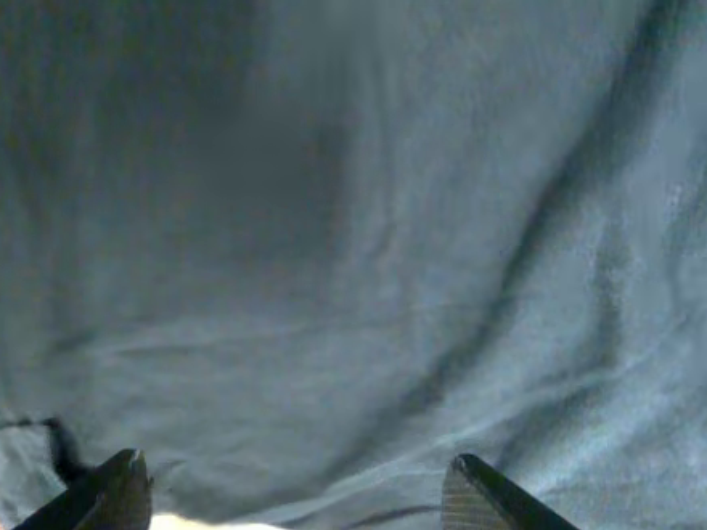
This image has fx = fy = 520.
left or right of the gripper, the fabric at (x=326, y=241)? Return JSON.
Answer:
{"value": "right"}
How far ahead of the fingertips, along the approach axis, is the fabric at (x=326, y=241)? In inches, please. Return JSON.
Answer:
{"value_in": 5.1}
